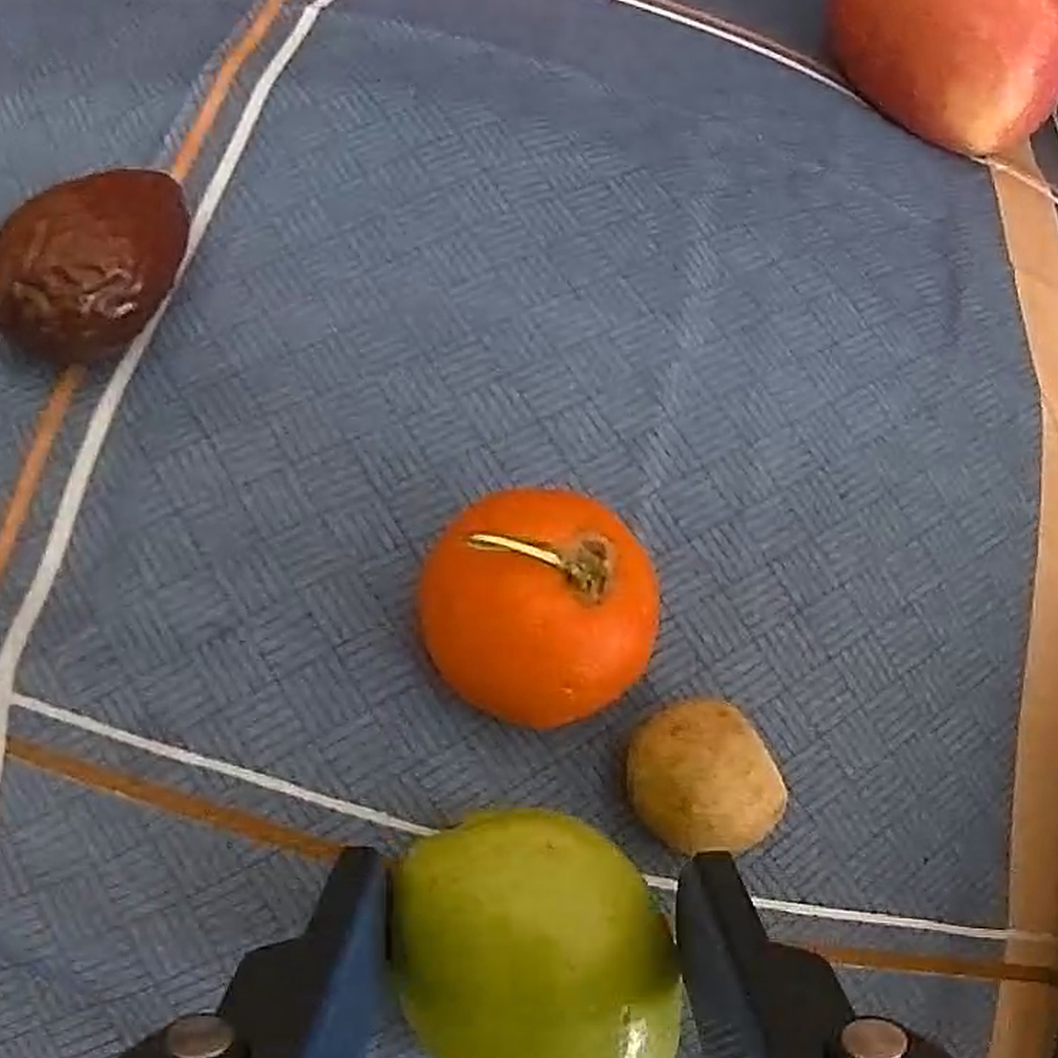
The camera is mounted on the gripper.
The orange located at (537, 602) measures 1.4 inches across.
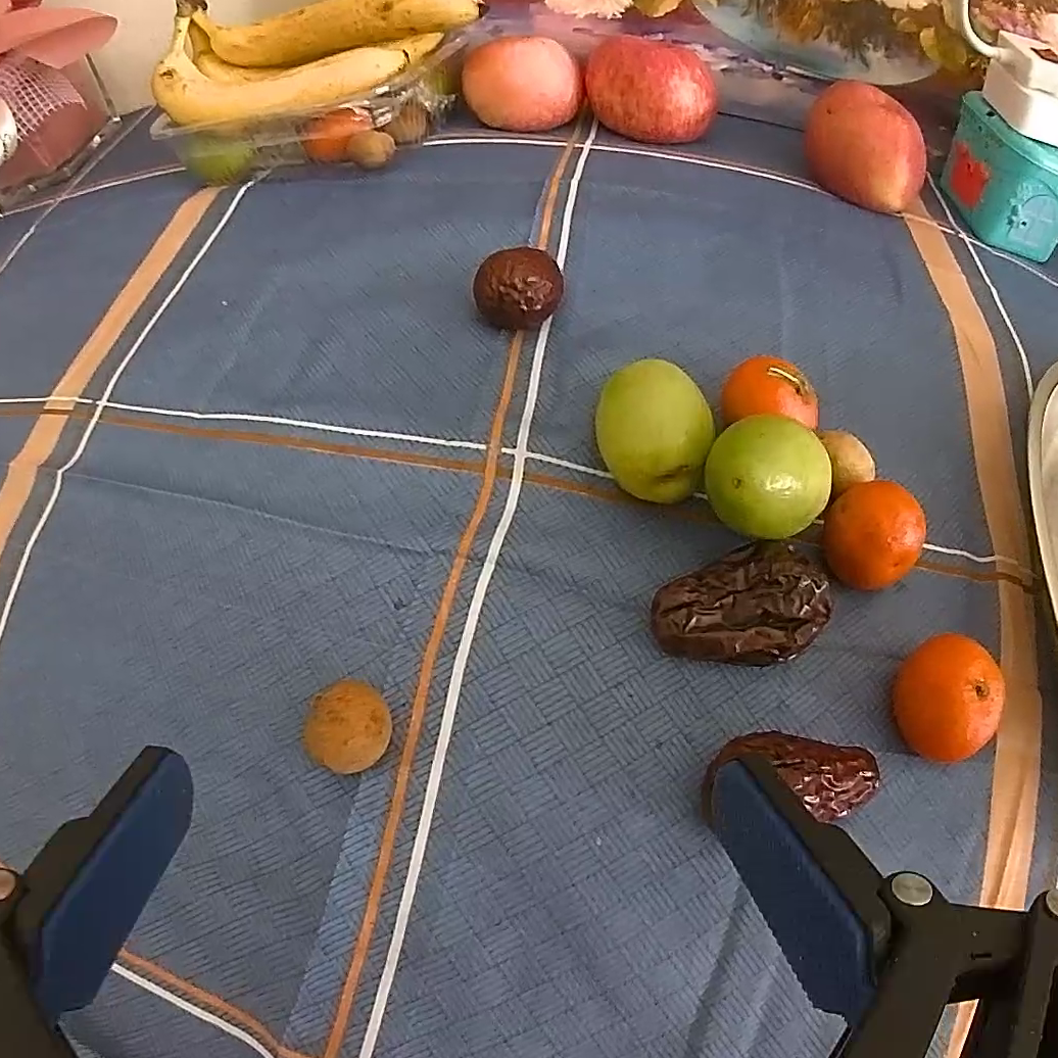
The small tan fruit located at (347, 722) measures 0.9 inches across.
